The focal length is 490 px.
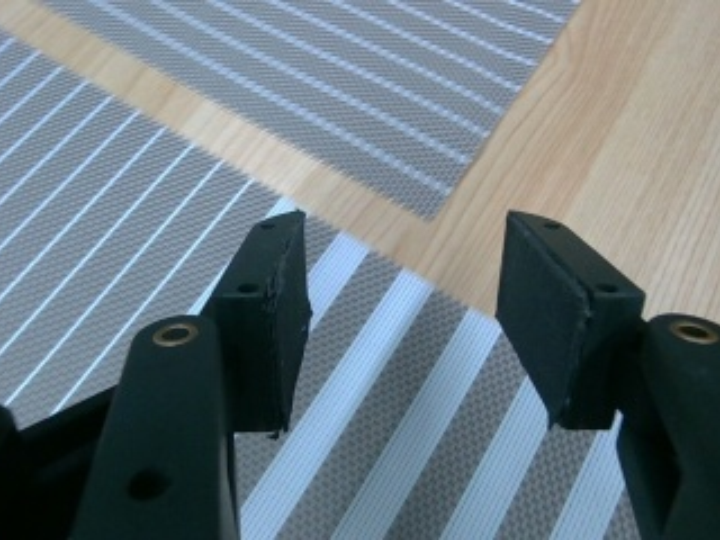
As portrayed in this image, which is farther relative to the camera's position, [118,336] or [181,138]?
[181,138]

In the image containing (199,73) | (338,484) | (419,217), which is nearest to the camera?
(338,484)

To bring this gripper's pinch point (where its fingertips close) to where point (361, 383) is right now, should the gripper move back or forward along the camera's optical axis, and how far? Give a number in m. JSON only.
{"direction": "forward", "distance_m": 0.030}

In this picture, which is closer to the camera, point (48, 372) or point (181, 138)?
point (48, 372)

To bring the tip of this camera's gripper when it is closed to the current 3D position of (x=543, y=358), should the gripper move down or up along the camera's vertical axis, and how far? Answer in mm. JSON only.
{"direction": "down", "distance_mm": 22}

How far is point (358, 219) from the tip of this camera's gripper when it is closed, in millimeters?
53

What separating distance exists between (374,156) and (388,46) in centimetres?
5.1

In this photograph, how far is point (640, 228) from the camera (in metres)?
0.156

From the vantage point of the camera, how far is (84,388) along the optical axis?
5.44 inches

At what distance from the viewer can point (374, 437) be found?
0.434 ft

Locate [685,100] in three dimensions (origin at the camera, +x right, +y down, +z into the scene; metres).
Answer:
(0.121, -0.063, 0.176)

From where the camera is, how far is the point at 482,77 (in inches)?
7.09

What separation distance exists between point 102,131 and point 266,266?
0.120 m

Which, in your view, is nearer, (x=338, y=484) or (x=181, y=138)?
(x=338, y=484)

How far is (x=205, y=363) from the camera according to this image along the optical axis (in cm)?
6.8

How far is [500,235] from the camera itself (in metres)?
0.156

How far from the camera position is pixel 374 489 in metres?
0.127

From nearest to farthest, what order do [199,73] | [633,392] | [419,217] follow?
1. [633,392]
2. [419,217]
3. [199,73]

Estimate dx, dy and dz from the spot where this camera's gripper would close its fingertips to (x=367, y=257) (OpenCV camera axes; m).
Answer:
(-0.006, 0.001, 0.045)

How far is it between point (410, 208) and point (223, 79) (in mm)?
86

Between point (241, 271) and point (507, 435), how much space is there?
0.088 metres

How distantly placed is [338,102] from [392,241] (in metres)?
0.058

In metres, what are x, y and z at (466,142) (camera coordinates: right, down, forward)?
(0.037, -0.044, 0.169)

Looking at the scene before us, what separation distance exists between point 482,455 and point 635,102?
0.455 feet

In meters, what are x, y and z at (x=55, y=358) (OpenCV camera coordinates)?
(-0.087, 0.025, 0.142)

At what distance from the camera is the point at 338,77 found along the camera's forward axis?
0.180 metres

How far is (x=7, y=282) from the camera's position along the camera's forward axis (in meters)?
0.151
